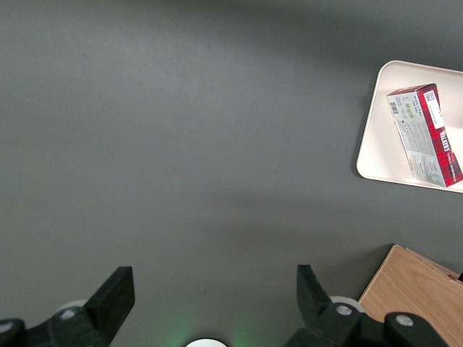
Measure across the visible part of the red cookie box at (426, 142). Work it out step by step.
Physical span ≈ 21.7 cm
Edges: (410, 88), (439, 185)
Span in the image = √((439 - 410)² + (185 - 88)²) = 101 px
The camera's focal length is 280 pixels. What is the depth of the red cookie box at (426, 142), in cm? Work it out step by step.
Distance = focal length · physical span / span in the image = 280 · 21.7 / 101 = 60.2 cm
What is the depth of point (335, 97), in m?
0.63
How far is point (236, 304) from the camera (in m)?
0.73
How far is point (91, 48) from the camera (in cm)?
59.4
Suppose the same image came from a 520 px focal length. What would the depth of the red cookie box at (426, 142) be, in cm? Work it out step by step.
Distance = focal length · physical span / span in the image = 520 · 21.7 / 101 = 111.7 cm
